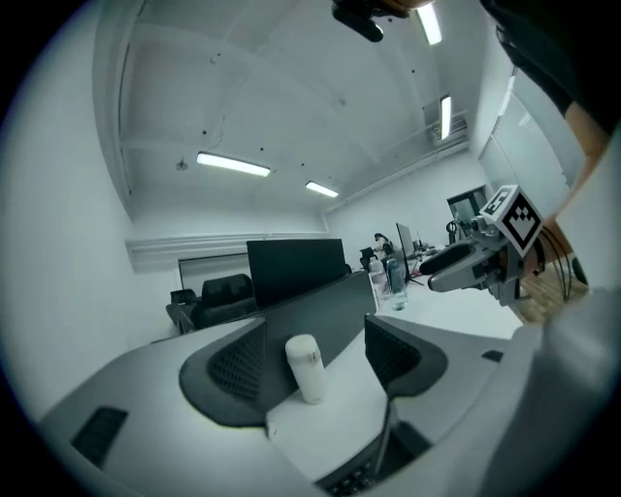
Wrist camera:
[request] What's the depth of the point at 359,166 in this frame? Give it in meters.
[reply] Depth: 3.622m.
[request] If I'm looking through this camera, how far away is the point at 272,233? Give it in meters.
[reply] Estimated at 3.357m.
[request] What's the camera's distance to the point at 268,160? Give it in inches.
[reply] I'd say 104.9in.
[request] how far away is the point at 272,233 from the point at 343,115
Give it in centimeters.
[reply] Close to 282.5cm.
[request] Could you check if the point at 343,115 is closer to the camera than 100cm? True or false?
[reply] false
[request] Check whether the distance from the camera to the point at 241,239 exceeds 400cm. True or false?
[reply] false
